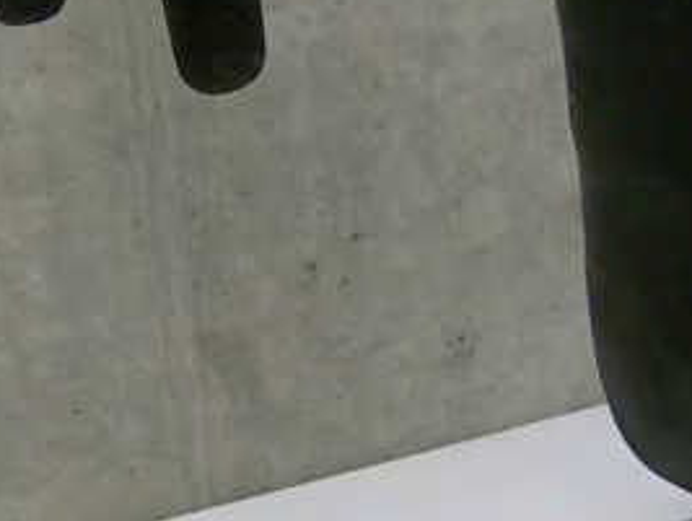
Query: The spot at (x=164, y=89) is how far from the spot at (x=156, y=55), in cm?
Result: 2.2 centimetres.
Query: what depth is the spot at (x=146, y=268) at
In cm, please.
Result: 66.1 centimetres.
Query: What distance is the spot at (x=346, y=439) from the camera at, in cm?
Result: 74.3 centimetres.
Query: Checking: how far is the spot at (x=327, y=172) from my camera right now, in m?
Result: 0.711 metres.
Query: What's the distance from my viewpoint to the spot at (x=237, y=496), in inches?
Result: 27.9 inches.
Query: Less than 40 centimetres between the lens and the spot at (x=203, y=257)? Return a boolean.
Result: False
